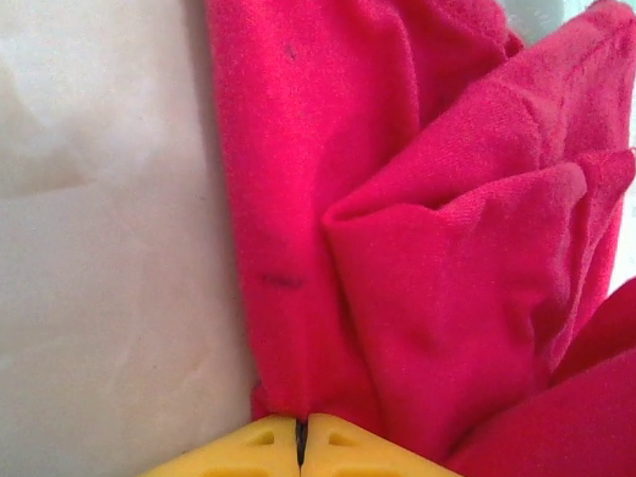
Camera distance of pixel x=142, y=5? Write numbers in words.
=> Six centimetres.
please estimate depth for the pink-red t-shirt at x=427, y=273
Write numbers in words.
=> Ten centimetres.
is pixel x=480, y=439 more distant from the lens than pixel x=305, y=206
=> Yes.
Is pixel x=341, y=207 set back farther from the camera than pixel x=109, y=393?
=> Yes.
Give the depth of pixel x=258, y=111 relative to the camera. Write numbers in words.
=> Eight centimetres.
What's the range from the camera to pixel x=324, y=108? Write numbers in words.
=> Nine centimetres.
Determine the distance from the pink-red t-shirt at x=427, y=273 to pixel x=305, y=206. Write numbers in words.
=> Three centimetres.
